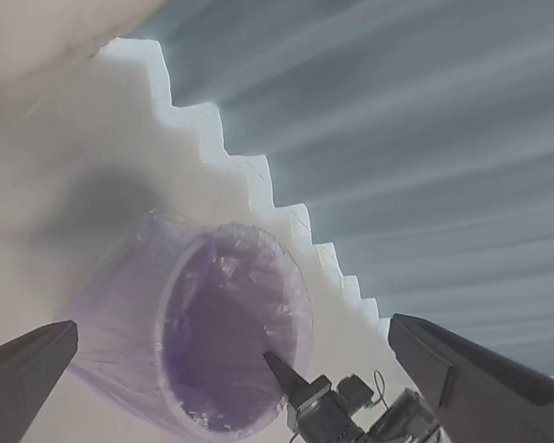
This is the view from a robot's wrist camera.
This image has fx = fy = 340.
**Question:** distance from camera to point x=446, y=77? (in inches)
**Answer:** I'd say 18.8 in.

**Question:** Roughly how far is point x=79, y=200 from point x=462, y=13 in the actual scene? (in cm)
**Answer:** That's roughly 67.6 cm.

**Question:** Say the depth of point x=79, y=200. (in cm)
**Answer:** The depth is 48.2 cm.

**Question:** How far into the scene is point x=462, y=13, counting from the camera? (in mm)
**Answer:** The depth is 434 mm.

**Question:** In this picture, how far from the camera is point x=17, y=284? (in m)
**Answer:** It's about 0.389 m away.

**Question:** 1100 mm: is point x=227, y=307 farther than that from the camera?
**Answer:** No.

